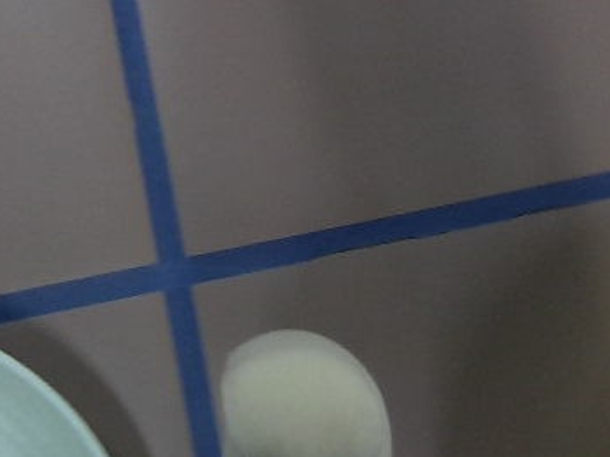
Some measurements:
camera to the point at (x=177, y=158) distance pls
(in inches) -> 11.2 in.
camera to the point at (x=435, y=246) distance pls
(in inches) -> 11.5 in.
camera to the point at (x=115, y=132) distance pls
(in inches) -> 11.1 in.
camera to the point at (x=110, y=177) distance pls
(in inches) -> 11.0 in.
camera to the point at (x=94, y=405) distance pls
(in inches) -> 10.5 in.
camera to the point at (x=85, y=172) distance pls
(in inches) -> 11.0 in.
